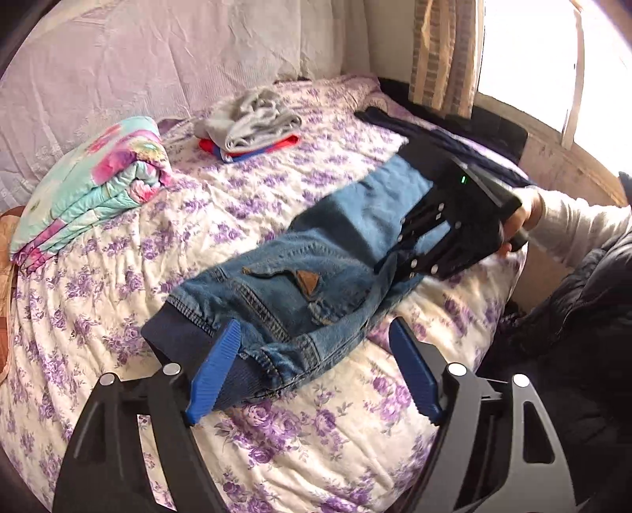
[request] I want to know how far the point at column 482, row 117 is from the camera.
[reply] 75 cm
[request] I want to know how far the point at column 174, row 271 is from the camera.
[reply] 27 cm
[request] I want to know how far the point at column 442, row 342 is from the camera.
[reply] 22 cm
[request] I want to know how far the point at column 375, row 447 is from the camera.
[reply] 14 cm
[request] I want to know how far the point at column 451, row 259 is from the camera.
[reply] 21 cm
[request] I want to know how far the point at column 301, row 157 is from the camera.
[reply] 52 cm
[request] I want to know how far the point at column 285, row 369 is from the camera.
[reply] 16 cm
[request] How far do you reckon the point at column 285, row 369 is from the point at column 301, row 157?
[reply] 47 cm
